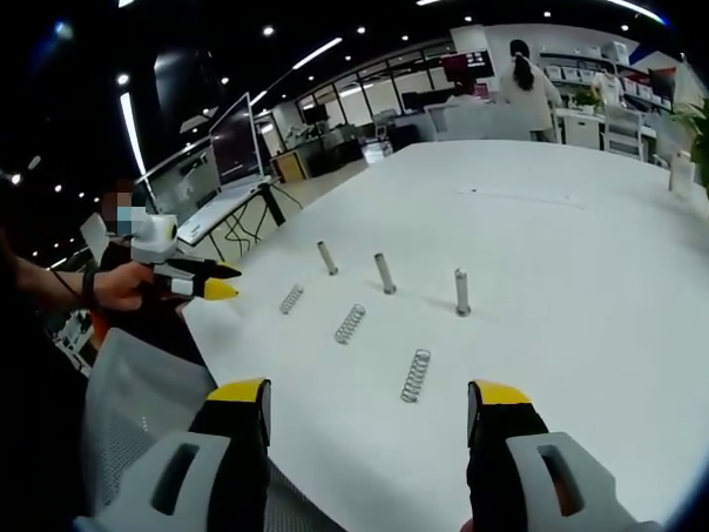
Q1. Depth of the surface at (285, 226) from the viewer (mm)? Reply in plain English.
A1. The surface at (285, 226) appears at a camera distance of 693 millimetres.

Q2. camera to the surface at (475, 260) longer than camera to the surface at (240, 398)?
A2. yes

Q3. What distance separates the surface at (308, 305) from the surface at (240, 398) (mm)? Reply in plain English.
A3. The surface at (308, 305) and the surface at (240, 398) sit about 282 millimetres from each other.

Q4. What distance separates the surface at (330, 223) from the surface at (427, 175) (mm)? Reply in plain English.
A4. The estimated distance from the surface at (427, 175) to the surface at (330, 223) is 321 millimetres.

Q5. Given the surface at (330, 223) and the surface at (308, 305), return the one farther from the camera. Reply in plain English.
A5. Comparing how far the surface at (330, 223) and the surface at (308, 305) are from the camera, the farther is the surface at (330, 223).

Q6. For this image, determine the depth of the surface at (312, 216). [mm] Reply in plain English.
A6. The camera is separated from the surface at (312, 216) by 675 millimetres.

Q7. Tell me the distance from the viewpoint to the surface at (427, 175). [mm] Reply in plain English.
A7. In camera coordinates, the surface at (427, 175) has a depth of 663 millimetres.

